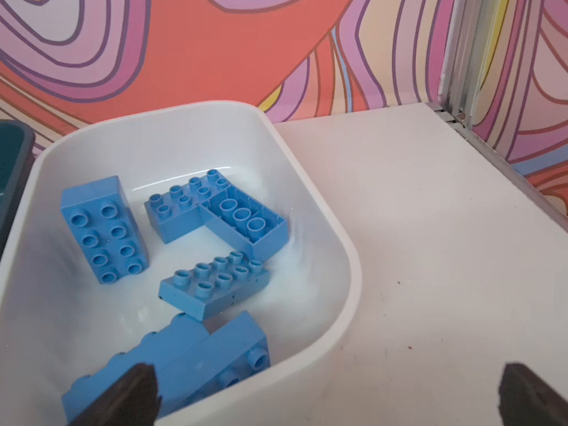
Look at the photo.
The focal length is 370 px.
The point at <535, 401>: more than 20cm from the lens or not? no
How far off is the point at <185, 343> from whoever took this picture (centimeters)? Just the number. 19.4
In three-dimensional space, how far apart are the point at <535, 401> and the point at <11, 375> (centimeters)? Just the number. 19.2
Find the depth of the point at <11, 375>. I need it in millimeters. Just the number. 172
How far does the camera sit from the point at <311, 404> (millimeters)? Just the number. 199
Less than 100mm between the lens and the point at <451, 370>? no
